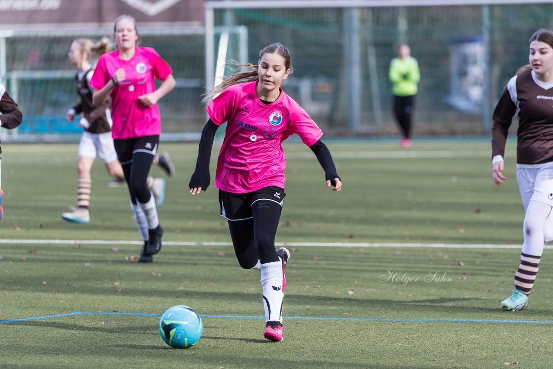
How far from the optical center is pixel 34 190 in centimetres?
2616

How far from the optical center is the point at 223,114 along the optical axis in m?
10.5

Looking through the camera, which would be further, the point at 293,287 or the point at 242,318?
the point at 293,287

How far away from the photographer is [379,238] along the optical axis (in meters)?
17.7

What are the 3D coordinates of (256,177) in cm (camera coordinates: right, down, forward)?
(-13, -4, 1038)

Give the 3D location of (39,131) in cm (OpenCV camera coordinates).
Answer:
(-698, -157, 4819)

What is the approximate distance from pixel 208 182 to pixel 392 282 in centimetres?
366

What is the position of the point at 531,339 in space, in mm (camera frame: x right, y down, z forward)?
(1517, 925, 9758)

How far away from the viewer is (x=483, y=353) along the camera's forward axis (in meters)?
9.17

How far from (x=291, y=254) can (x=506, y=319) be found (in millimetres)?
5309

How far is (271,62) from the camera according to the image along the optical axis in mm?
10133

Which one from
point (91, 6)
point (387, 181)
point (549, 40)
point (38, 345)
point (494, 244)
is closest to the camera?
point (38, 345)

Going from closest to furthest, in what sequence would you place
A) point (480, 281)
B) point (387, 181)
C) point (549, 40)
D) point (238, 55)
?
1. point (549, 40)
2. point (480, 281)
3. point (387, 181)
4. point (238, 55)

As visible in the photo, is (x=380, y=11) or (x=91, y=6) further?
(x=91, y=6)

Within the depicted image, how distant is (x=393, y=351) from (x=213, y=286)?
395 cm

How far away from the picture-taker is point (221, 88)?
1091 cm

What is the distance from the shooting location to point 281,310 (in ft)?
32.7

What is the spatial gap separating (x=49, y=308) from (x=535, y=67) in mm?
3740

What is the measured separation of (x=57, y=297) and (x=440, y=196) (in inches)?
514

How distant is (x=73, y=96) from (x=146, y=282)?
37.4m

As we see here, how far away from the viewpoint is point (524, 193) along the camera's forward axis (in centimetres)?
1167

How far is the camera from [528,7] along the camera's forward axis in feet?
158

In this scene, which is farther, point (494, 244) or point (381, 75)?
point (381, 75)
